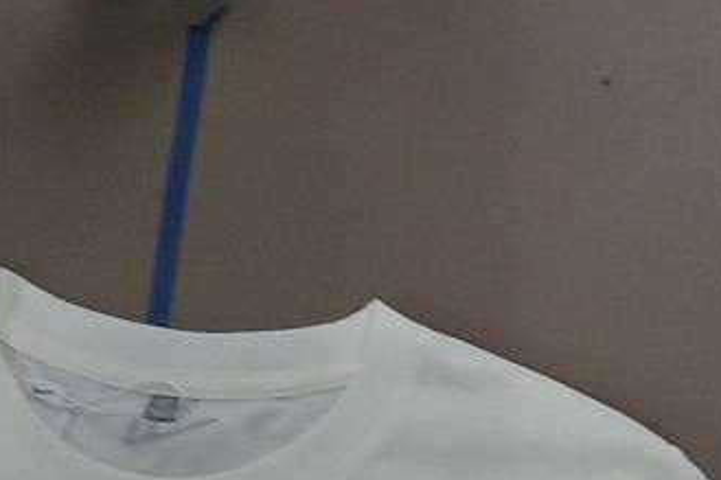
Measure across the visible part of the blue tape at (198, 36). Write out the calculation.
Actual size: about 14.3 cm
Edges: (154, 322), (207, 15)
Size in pixels = sqrt((207 - 154)^2 + (322 - 15)^2) = 312 px
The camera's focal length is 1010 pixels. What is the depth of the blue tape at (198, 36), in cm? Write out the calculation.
Depth = focal length * actual size / size in pixels = 1010 * 14.3 / 312 = 46.3 cm
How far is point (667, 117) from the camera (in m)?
0.445
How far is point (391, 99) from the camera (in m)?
0.452
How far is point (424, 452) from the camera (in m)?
0.417
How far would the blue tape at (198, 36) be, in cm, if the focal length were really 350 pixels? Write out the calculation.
Depth = focal length * actual size / size in pixels = 350 * 14.3 / 312 = 16.0 cm
